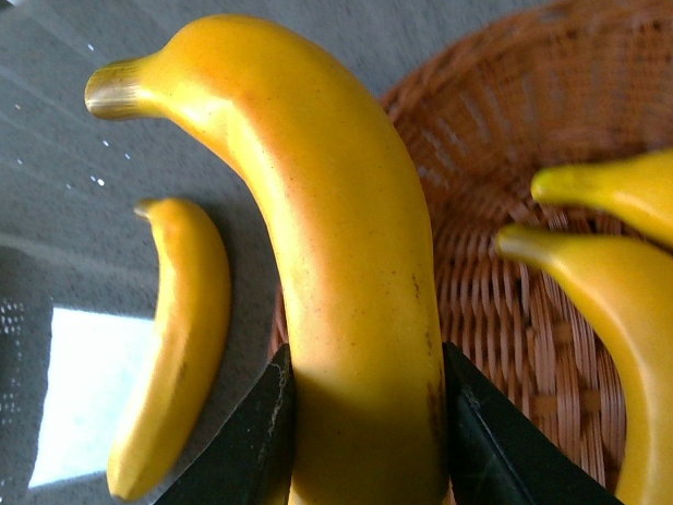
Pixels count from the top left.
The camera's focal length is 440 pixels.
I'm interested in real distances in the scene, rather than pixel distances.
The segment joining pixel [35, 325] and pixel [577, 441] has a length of 38 centimeters.
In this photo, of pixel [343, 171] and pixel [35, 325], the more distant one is pixel [35, 325].
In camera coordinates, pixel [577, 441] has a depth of 17 centimeters.
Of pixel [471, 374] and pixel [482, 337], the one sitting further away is pixel [482, 337].
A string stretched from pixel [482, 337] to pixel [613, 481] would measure 7 centimeters.
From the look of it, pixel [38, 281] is 36 centimeters from the camera.
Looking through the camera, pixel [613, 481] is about 16 centimeters away.
